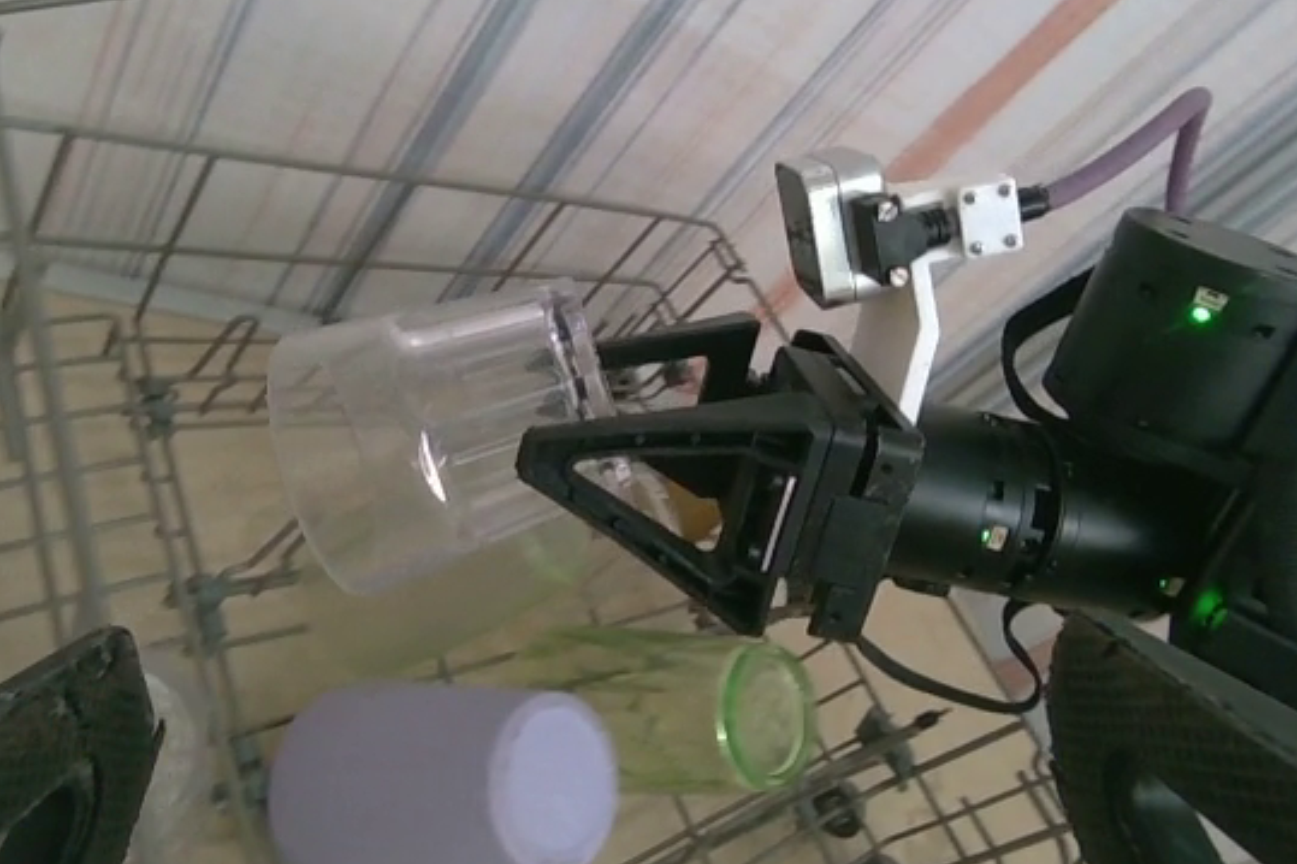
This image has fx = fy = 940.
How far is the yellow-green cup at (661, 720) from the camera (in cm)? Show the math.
Real span: about 6.8 cm
Edge pixels: (658, 789), (666, 631)
Span in the image = sqrt((666 - 658)^2 + (789 - 631)^2) = 158 px
Distance = focal length * real span / span in the image = 940 * 6.8 / 158 = 40.5 cm
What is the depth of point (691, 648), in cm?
42.4
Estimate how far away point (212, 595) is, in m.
0.455
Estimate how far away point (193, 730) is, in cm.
29.7
